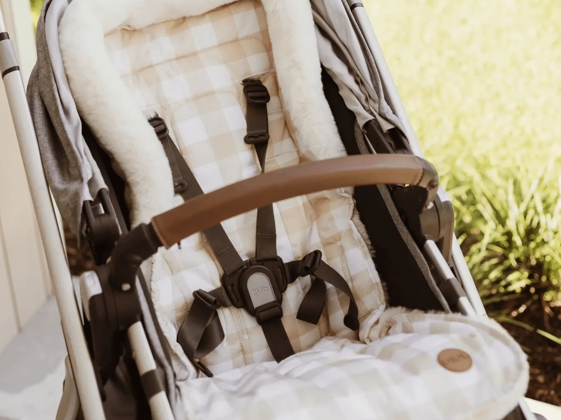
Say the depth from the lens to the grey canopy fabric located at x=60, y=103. 1.118 meters
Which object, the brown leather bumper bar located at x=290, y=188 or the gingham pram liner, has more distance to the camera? The gingham pram liner
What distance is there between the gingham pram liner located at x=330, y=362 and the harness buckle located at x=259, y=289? 0.187 meters
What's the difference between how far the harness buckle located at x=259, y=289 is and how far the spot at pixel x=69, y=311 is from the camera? 0.165 meters
